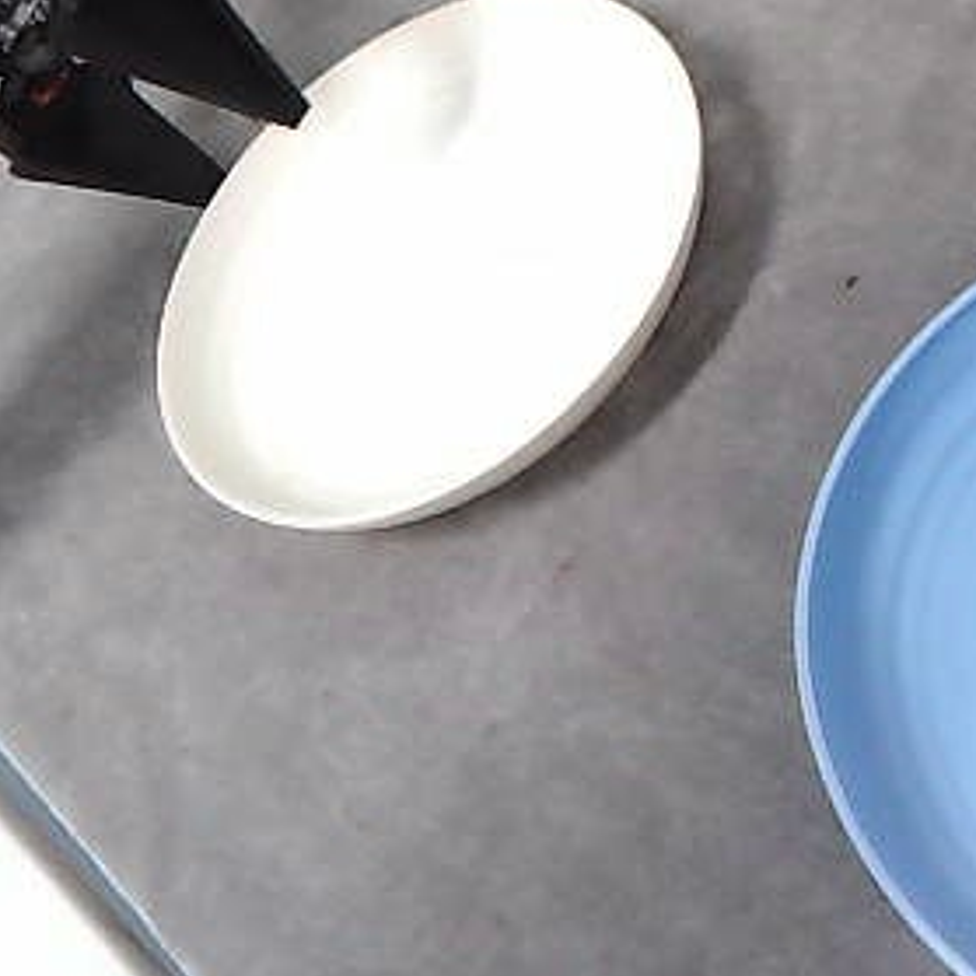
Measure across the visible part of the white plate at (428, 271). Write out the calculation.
Real span ~ 19.5 cm
Edges: (208, 491), (663, 36)
Apparent span = sqrt((663 - 208)**2 + (491 - 36)**2) = 643 px
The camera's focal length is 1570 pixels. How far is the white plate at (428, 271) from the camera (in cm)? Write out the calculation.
Depth = focal length * real span / apparent span = 1570 * 19.5 / 643 = 47.6 cm
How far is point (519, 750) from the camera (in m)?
0.40
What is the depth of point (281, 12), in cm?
64.0
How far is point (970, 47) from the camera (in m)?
0.44
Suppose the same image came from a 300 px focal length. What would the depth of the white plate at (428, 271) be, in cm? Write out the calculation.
Depth = focal length * real span / apparent span = 300 * 19.5 / 643 = 9.1 cm
